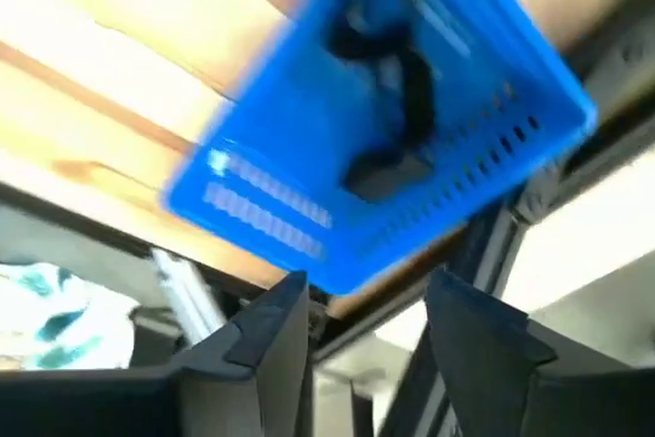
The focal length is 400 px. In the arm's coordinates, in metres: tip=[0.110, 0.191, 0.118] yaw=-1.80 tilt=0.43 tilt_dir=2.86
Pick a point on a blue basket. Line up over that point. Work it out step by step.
Blue basket: at (258, 192)
Going straight down, the gripper lands at: (363, 84)
Gap right in the picture ≈ -0.055 m
Gap up in the picture ≈ -0.054 m
Picture right, in the arm's axes = (cos(yaw), sin(yaw)) = (cos(-1.80), sin(-1.80)) = (-0.227, -0.974)
Picture up, in the arm's axes = (-sin(yaw), cos(yaw)) = (0.974, -0.227)
Move = gap right × picture right + gap up × picture up = -0.055 × (-0.227, -0.974) + (-0.054) × (0.974, -0.227) = (-0.040, 0.066) m
Goal = tip + move = (0.110, 0.191) + (-0.040, 0.066) = (0.070, 0.257) m
Distance to move = √((-0.040)² + 0.066²) = 0.077 m
Lined up before the move (within 0.02 m)? 0.077 ≥ 0.02, so no
